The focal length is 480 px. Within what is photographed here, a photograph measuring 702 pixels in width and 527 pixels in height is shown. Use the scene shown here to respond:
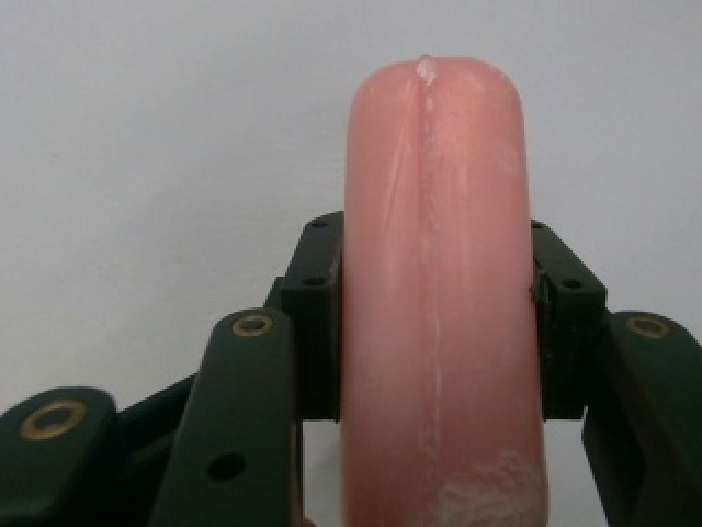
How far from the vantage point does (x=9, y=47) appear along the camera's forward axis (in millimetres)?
176

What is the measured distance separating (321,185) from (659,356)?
11.6 centimetres

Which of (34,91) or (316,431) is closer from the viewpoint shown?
(316,431)

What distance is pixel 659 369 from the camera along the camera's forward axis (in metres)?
0.060

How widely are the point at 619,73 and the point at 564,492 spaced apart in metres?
0.145

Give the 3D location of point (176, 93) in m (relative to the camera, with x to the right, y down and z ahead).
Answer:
(-0.060, -0.059, 0.169)

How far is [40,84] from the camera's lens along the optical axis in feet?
0.564

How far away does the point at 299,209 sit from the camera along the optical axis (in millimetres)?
156

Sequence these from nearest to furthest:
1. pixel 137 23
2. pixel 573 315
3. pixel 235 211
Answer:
pixel 573 315 → pixel 235 211 → pixel 137 23

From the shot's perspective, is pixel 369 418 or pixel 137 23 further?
pixel 137 23

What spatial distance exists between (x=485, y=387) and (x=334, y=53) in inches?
5.80

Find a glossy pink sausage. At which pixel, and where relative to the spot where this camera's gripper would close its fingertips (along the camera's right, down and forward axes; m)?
[433, 297], offset (-0.004, 0.009, -0.046)

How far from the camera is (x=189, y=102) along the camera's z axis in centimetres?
16.8

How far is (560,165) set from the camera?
0.517 feet

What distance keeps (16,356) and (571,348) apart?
0.152 meters

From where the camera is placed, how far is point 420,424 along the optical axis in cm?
5.7

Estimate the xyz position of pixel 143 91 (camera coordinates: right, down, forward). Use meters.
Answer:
(-0.071, -0.059, 0.170)

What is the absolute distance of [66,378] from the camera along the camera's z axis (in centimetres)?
14.4
